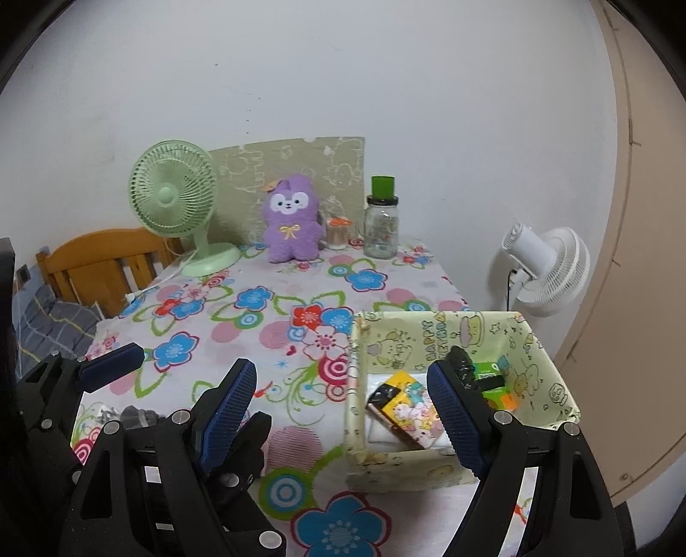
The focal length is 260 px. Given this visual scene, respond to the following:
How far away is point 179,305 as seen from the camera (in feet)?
1.515

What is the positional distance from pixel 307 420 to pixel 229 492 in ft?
0.703

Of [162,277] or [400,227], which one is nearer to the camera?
[162,277]

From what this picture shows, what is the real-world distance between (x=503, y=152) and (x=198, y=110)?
34.43 inches

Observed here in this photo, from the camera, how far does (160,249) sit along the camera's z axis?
0.668 metres

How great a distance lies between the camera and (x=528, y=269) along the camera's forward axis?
611 mm

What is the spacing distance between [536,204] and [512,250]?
0.883 feet

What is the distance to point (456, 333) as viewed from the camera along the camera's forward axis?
10.48 inches

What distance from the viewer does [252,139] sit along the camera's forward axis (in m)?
0.576

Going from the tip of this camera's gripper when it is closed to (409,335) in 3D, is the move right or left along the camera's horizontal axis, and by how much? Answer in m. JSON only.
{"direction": "right", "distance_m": 0.071}

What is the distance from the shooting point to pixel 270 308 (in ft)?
1.473

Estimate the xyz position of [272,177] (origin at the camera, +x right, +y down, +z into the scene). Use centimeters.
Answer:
(-18.2, -30.7, 63.6)

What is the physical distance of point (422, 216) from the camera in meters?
0.704

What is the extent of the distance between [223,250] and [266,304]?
0.280 meters

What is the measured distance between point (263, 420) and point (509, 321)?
0.897ft

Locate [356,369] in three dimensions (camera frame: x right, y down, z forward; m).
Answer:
(0.013, 0.060, 0.203)

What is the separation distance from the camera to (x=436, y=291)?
1.584ft

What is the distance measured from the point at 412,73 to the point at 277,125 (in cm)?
38.4

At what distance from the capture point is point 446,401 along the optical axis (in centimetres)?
9.1

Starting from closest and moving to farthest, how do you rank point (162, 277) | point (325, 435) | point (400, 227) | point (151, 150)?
point (325, 435), point (151, 150), point (162, 277), point (400, 227)

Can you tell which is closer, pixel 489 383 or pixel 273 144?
pixel 489 383

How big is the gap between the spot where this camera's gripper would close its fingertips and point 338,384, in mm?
194

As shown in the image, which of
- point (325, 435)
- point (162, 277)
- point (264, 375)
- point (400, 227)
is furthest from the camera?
point (400, 227)

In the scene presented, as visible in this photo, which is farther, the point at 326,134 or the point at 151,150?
the point at 326,134

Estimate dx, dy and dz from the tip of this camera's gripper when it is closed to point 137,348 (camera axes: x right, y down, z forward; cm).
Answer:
(-14.0, 0.1, 0.9)

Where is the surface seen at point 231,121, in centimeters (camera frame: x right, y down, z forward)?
(-28.6, -45.3, 54.1)

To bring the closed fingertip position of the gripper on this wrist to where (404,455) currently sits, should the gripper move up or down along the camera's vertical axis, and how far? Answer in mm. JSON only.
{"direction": "down", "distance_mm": 63}
